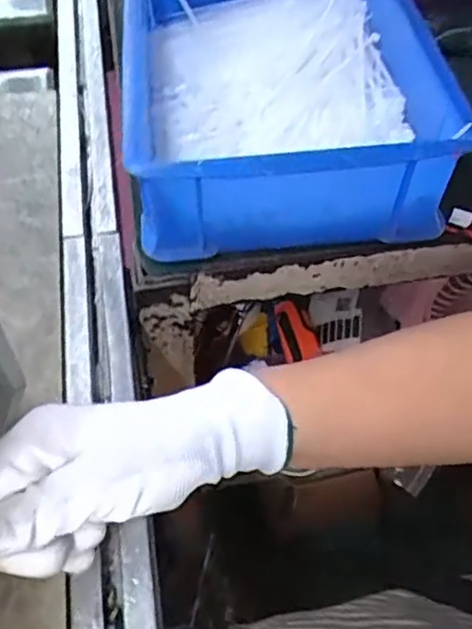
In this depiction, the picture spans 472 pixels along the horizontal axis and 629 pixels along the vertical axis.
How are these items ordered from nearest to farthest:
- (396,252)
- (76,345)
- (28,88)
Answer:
(76,345)
(396,252)
(28,88)

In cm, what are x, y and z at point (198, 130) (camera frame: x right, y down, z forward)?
(-2.6, -13.0, 44.5)

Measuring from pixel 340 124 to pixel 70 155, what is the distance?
0.706 ft

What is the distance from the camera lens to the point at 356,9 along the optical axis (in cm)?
51.5

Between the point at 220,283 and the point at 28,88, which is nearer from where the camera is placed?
the point at 220,283

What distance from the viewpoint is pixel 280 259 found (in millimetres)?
423

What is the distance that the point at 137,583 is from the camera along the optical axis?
0.315m

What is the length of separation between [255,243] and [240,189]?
61mm

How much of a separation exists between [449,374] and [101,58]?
42.3 centimetres

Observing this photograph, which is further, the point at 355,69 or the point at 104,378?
the point at 355,69

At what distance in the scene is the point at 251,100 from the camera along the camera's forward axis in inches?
17.83

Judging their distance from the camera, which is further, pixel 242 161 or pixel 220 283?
pixel 220 283

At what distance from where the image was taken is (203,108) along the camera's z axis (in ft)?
1.489

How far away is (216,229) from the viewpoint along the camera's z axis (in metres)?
0.400

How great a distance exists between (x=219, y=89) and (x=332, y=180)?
0.150m

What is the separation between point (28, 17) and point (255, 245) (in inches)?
17.63

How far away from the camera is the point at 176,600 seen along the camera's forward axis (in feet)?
3.352

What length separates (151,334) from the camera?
45.2 cm

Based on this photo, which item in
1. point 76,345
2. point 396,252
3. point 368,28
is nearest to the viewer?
point 76,345

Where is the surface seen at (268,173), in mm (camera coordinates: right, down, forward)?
(18, -78, 351)

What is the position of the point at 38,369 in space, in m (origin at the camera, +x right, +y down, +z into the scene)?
(-0.120, 0.033, 0.387)

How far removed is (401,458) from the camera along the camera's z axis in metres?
0.351

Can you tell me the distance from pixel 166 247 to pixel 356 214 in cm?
12.3
